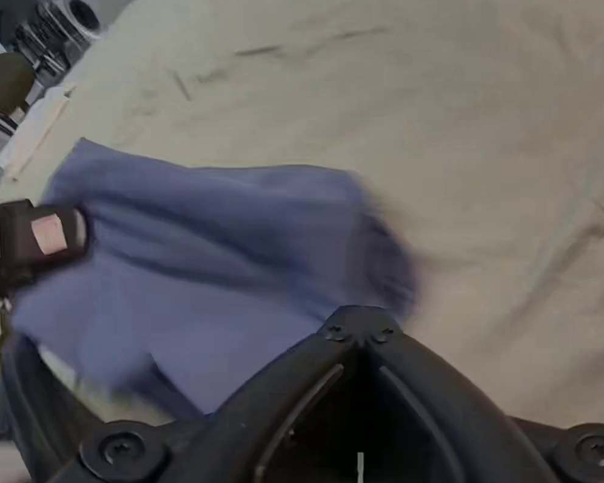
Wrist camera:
Prompt: Which is at less depth: the spot at pixel [160, 100] or the spot at pixel [558, 231]?
A: the spot at pixel [160, 100] B: the spot at pixel [558, 231]
Response: B

Prompt: Which is at less depth: the spot at pixel [479, 48] or the spot at pixel [355, 288]?
A: the spot at pixel [479, 48] B: the spot at pixel [355, 288]
Response: B

Prompt: How much is the distance from the spot at pixel [558, 231] to the spot at pixel [355, 288]?
A: 10.4 cm B: 20.7 cm
Response: A

Prompt: Straight-line distance, the spot at pixel [510, 202] to the spot at pixel [544, 205]?
A: 1.9 cm B: 3.7 cm
Response: A

Prompt: Give me the direct distance from the spot at pixel [479, 48] to the spot at pixel [379, 269].
A: 7.3 cm B: 11.2 cm C: 17.4 cm D: 4.7 cm
Response: C

